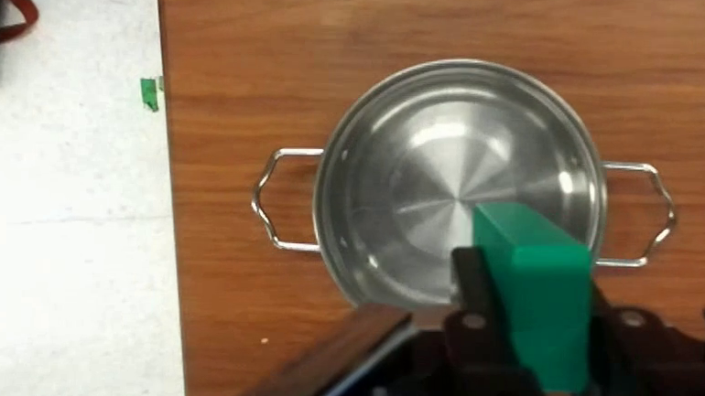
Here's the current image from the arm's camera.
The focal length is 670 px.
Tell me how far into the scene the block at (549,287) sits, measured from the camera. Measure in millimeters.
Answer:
Somewhere near 138mm.
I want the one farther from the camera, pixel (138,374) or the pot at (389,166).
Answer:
The farther one is pixel (138,374).
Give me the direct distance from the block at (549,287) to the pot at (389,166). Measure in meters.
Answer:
0.113m
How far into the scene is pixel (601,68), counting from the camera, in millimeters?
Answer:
237mm.
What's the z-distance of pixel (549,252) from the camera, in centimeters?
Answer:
13.9cm.
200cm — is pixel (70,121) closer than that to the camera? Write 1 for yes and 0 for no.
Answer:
1
